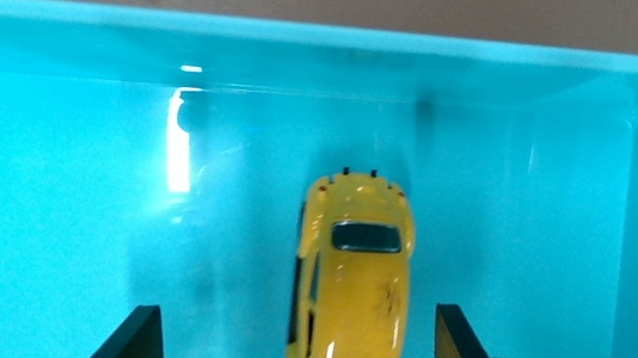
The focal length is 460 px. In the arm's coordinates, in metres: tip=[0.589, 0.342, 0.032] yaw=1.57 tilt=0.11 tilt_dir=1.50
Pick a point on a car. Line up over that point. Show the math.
Car: pixel (349, 307)
Spot straight below the gripper: (299, 313)
Gap right in the image: about 0.016 m
Gap up in the image: about 0.007 m
Image right, in the arm's axes = (cos(yaw), sin(yaw)) = (cos(1.57), sin(1.57)) = (0.001, 1.000)
Image up, in the arm's axes = (-sin(yaw), cos(yaw)) = (-1.000, 0.001)
Move = gap right * image right + gap up * image up = 0.016 * (0.001, 1.000) + 0.007 * (-1.000, 0.001) = (-0.007, 0.016) m
New position = tip + move = (0.589, 0.342) + (-0.007, 0.016) = (0.582, 0.358) m
Length of the move = sqrt((-0.007)^2 + 0.016^2) = 0.017 m
Lined up already (within 0.02 m)? 0.017 < 0.02, so yes
